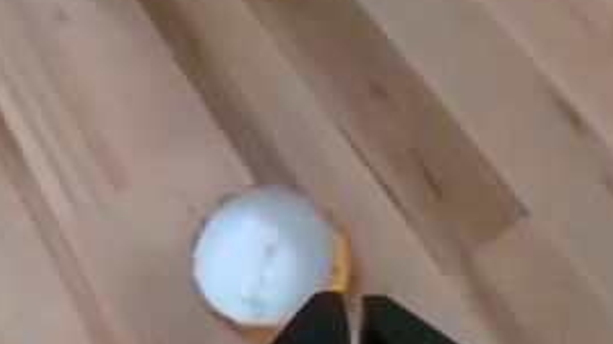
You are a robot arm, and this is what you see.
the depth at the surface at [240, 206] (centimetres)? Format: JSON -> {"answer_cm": 29.4}
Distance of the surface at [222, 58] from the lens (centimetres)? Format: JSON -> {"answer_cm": 35.7}
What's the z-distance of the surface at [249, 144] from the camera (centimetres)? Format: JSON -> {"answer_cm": 33.9}
